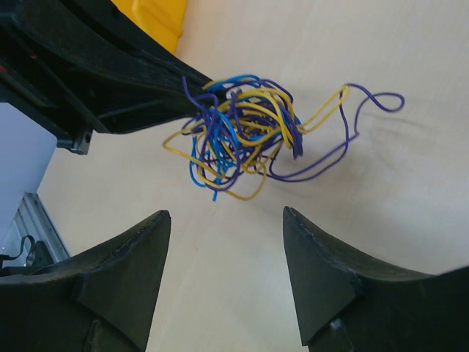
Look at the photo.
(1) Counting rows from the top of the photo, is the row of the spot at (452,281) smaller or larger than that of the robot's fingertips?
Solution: The row number is larger for the spot at (452,281).
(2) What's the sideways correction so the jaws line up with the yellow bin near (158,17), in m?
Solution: Just about 0.094 m left.
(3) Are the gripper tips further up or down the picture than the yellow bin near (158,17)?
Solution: In the picture, the gripper tips appear further down.
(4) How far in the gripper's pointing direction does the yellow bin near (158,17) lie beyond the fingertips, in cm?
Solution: 32.0 cm from the fingertips.
